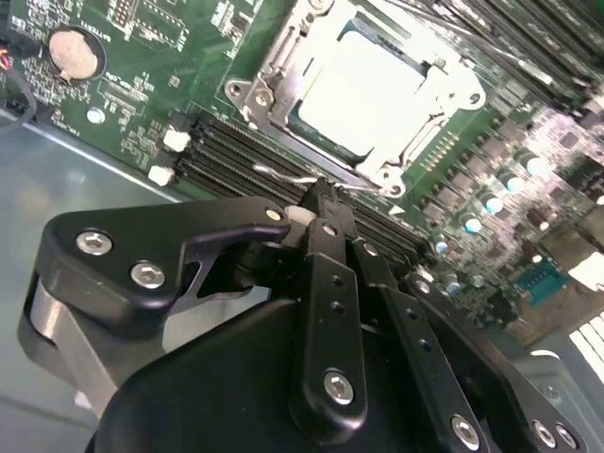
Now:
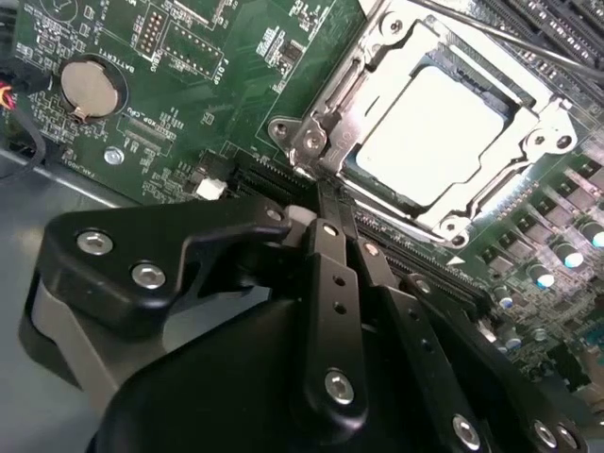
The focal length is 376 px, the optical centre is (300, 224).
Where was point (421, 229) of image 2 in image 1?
[361, 179]
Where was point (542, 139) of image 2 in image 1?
[454, 95]
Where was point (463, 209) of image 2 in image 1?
[397, 161]
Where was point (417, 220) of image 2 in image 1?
[357, 170]
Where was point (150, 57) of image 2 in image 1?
[123, 27]
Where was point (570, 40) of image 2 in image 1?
[468, 10]
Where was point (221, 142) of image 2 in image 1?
[186, 102]
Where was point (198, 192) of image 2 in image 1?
[165, 142]
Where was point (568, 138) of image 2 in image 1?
[478, 95]
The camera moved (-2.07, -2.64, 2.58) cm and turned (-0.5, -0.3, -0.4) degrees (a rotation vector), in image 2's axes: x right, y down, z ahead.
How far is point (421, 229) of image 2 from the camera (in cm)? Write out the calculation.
In image 1: (361, 179)
Lens distortion: small
With the camera's turn undone = (361, 179) rotated by (0.5, 0.3, 0.4) degrees = (363, 176)
Disparity in x = 363 − 421 = -58 px
Pixels from centre = 363 − 300 = 63 px
Depth = (focal length × move right − pixels from centre × move ahead) / disparity = (376 × (-2.07) − 63 × 2.58) / (-58) = (-778.32 − 162.54) / (-58) = -940.86 / (-58) = 16.2 cm
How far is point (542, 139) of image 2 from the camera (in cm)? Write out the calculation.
In image 1: (454, 95)
Lens distortion: small
With the camera's turn undone = (454, 95) rotated by (0.5, 0.3, 0.4) degrees = (458, 92)
Disparity in x = 458 − 542 = -84 px
Pixels from centre = 458 − 300 = 158 px
Depth = (focal length × move right − pixels from centre × move ahead) / disparity = (376 × (-2.07) − 158 × 2.58) / (-84) = (-778.32 − 407.64) / (-84) = -1185.96 / (-84) = 14.1 cm
